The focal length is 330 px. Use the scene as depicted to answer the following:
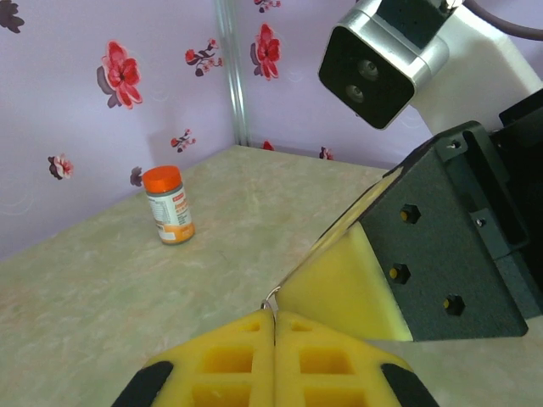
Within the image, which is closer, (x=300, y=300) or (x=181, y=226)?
(x=300, y=300)

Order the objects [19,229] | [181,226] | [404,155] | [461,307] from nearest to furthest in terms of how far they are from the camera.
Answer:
[461,307]
[181,226]
[19,229]
[404,155]

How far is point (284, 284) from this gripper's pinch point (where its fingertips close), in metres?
0.017

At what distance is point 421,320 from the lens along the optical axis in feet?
0.301

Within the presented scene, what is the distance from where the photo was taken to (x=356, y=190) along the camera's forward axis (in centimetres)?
59.4

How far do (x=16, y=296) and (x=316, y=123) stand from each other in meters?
0.633

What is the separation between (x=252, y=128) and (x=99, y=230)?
0.477 m

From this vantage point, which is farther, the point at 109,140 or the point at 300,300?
the point at 109,140

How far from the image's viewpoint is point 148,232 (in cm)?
53.8

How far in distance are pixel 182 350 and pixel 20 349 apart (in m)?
0.401

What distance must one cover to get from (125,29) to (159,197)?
1.217 feet

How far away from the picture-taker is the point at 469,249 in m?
0.096

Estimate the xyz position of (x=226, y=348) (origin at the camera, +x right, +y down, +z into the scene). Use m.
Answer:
(-0.010, 0.031, 0.071)

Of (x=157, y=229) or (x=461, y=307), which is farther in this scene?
(x=157, y=229)

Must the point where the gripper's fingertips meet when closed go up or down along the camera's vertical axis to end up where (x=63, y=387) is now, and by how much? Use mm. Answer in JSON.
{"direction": "down", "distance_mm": 144}

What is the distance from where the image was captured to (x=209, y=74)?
2.589 feet

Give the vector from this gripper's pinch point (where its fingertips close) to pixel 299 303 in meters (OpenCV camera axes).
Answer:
(0.008, 0.003, 0.013)

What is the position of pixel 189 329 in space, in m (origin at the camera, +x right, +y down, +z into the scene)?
(-0.088, 0.136, 0.357)

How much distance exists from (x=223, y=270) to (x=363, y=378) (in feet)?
1.280

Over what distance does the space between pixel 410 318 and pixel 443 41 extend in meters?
0.099

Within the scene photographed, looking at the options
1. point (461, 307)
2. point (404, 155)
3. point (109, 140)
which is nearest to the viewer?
point (461, 307)

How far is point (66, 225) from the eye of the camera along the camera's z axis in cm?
60.3

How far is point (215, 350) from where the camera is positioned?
0.071m

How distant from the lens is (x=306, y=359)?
0.070 m

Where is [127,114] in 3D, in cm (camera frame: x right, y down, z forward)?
(-28.4, -17.6, 65.4)

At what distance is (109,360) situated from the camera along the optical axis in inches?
13.06

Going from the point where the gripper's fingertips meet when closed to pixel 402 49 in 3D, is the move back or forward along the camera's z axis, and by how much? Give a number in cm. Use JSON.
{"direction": "forward", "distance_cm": 2.4}
